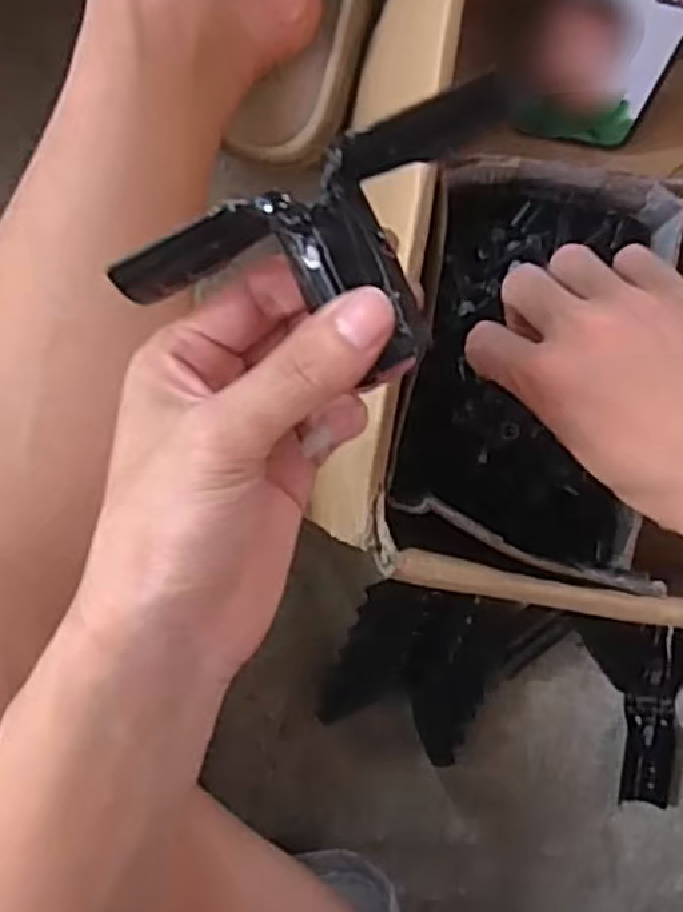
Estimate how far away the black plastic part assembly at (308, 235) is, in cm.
25.2
